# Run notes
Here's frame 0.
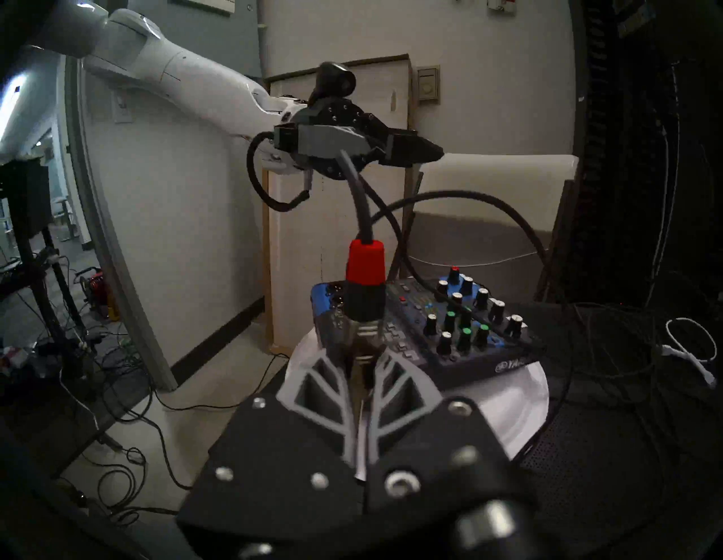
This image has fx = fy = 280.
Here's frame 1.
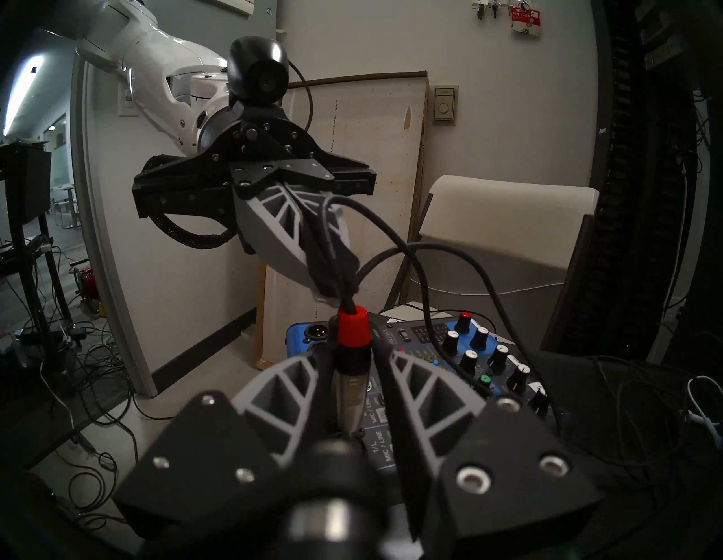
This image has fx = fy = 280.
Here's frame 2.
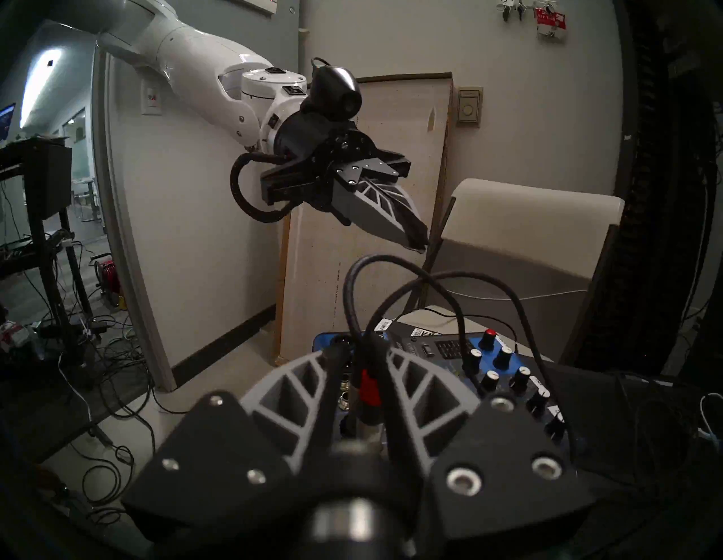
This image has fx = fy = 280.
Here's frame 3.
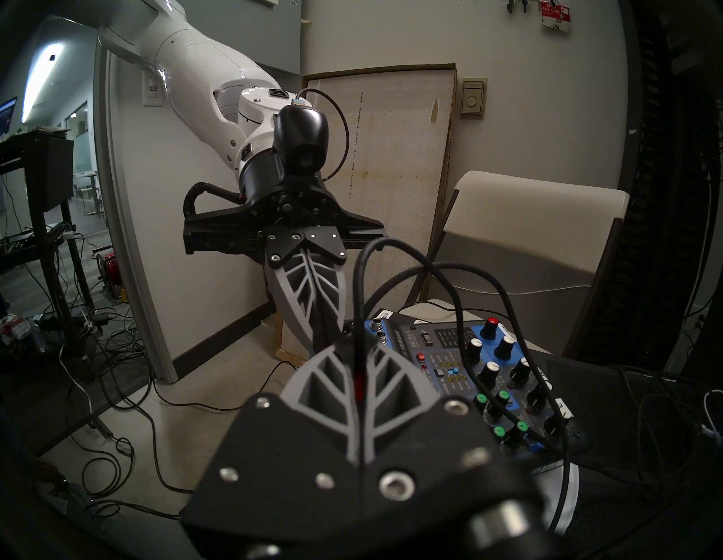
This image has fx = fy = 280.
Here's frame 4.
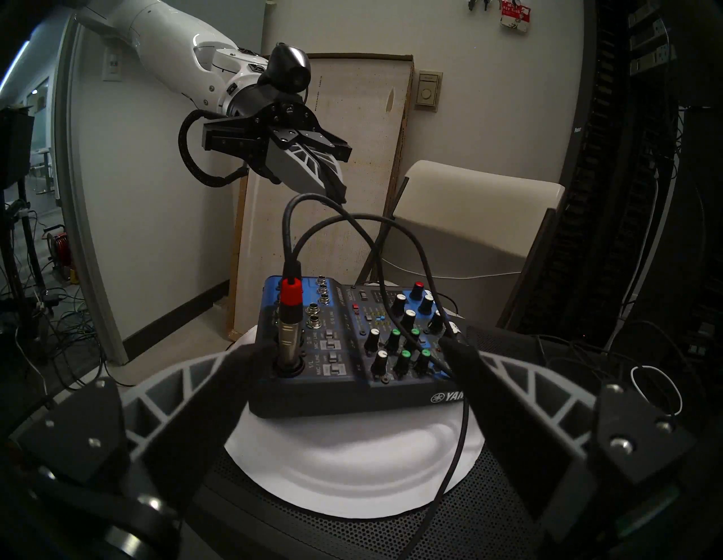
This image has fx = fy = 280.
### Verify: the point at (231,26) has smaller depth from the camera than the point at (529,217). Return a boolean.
False

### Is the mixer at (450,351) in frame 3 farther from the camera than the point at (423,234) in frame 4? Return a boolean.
False

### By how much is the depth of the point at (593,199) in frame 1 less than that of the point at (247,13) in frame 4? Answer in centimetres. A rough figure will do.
30 centimeters.

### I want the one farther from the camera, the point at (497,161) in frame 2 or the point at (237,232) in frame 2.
The point at (237,232) in frame 2.

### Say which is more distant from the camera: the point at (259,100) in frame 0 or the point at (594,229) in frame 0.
The point at (594,229) in frame 0.

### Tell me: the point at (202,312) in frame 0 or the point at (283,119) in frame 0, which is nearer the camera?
The point at (283,119) in frame 0.

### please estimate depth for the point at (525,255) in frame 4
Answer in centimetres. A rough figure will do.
Roughly 66 centimeters.

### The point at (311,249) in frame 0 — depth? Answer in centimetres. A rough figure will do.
Roughly 117 centimeters.

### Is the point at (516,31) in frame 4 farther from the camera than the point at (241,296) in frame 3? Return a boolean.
False

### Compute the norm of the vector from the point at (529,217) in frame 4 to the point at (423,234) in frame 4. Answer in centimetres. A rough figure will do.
Roughly 51 centimeters.

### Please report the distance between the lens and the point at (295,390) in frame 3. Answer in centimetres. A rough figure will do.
Roughly 8 centimeters.

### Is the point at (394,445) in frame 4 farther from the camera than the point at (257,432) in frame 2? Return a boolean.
True

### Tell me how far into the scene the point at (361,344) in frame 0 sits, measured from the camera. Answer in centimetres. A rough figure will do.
Roughly 10 centimeters.

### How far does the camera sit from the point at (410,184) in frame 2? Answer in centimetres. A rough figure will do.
Roughly 96 centimeters.

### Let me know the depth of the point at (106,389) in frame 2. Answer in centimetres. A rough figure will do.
Roughly 98 centimeters.

